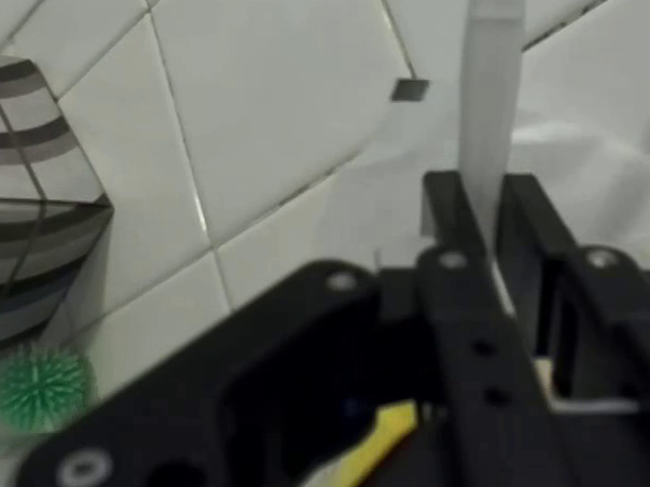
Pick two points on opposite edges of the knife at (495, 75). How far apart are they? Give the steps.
Physical size ~ 1.2 cm
Edge pixels: (460, 72), (520, 78)
Apparent size = sqrt((520 - 460)**2 + (78 - 72)**2) = 60 px
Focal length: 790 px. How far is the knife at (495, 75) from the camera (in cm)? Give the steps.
Depth = focal length * physical size / apparent size = 790 * 1.2 / 60 = 15.8 cm
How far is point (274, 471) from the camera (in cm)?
10.5
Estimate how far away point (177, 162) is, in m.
0.331
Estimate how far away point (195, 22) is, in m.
0.330
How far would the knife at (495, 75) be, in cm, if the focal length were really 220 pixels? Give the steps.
Depth = focal length * physical size / apparent size = 220 * 1.2 / 60 = 4.4 cm
